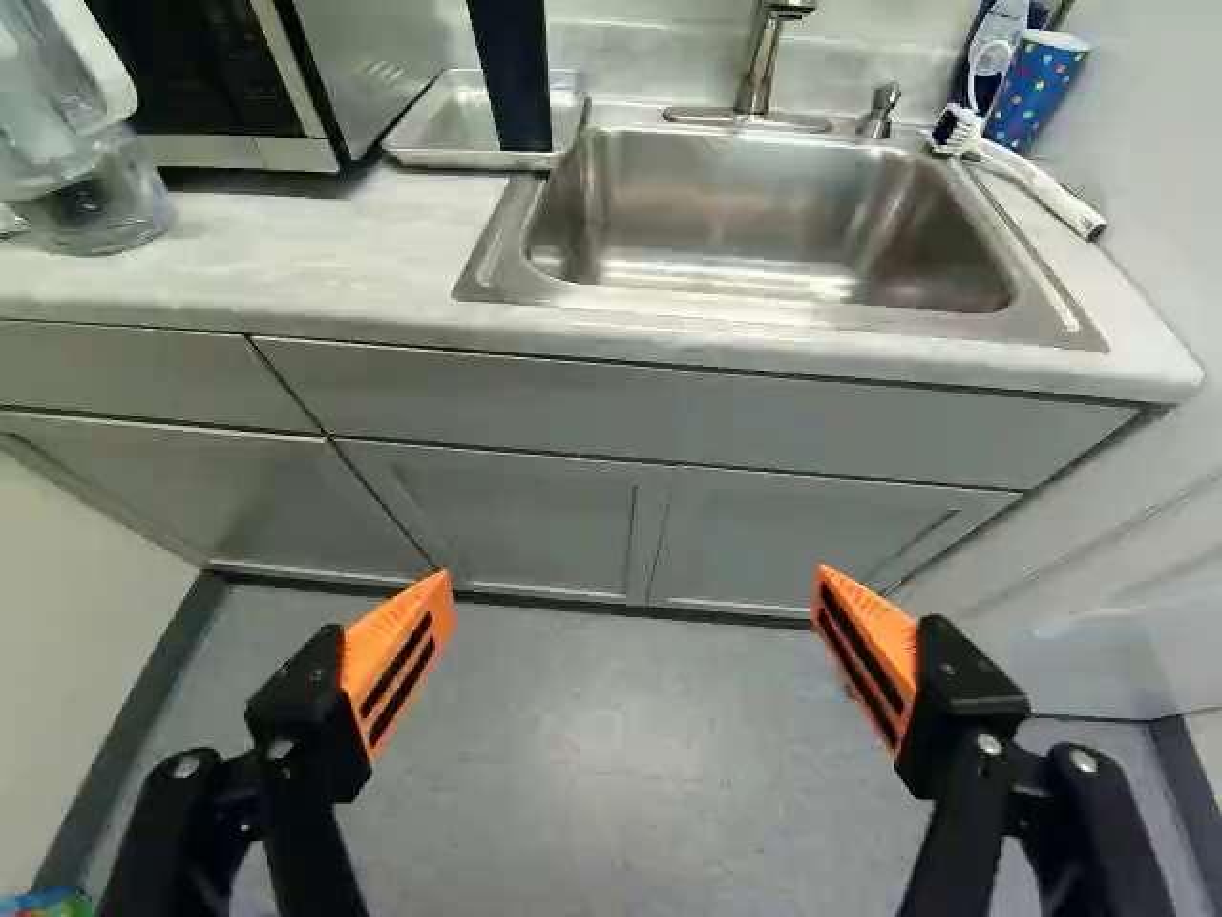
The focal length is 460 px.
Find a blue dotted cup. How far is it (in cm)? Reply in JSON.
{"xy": [1037, 90], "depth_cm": 56.9}
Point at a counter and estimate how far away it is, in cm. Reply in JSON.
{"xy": [191, 270], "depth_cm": 44.3}
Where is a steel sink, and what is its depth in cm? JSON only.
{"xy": [764, 211], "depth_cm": 74.0}
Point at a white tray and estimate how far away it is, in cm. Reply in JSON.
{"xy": [424, 127], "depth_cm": 60.1}
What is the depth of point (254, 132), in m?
0.46
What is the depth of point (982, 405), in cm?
45.0
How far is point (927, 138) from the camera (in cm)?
68.7
